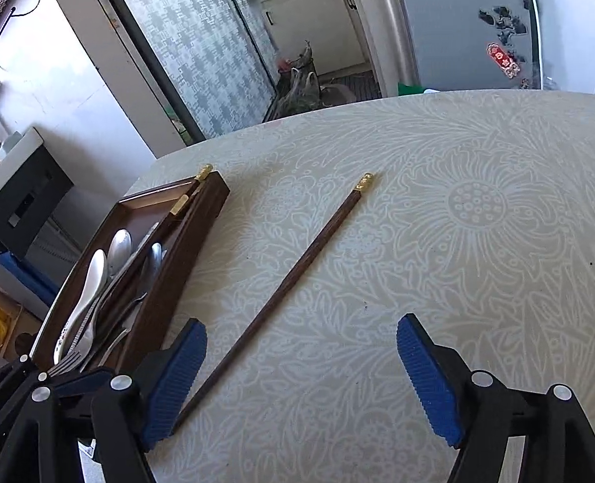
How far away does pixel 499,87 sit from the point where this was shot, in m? 0.627 m
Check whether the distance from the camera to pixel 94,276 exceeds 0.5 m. no
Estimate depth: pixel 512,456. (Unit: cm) 8.9 cm
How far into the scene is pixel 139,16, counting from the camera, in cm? 66.1 cm
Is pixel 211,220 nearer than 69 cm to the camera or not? yes
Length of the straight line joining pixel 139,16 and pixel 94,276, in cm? 88.1 cm
